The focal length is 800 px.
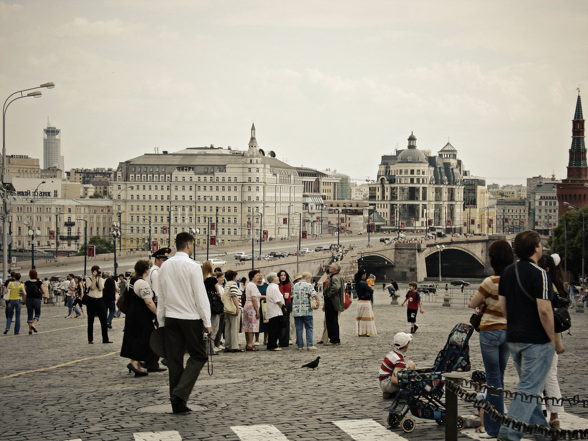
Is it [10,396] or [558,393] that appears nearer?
[558,393]

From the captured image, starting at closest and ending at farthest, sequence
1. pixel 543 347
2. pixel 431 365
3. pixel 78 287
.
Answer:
pixel 543 347, pixel 431 365, pixel 78 287

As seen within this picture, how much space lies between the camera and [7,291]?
18.0 meters

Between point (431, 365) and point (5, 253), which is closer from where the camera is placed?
point (431, 365)

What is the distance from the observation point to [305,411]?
855 centimetres

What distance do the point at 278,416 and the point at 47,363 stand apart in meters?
6.06

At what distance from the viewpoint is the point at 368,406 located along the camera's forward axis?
884 cm

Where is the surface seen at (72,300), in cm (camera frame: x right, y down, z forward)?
(-759, 275, 2739)

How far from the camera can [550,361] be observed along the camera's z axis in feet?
22.8

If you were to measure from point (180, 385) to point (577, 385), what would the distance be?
5.15 metres

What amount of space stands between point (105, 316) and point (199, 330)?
7.04 metres

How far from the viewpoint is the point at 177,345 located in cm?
860

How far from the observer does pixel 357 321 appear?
1736cm

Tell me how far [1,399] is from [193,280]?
3039 mm

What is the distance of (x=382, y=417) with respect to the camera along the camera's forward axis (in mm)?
8289

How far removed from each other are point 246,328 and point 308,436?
743 centimetres

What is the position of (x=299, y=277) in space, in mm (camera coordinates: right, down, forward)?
(108, 1169, 16484)

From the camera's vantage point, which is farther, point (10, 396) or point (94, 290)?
point (94, 290)

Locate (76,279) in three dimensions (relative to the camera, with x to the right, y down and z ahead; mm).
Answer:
(-6560, 1779, 24141)

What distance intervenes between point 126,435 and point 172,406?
3.22 feet

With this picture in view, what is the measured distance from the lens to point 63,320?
2338 cm

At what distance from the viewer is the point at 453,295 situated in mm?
57000

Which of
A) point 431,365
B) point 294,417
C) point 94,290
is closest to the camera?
point 294,417
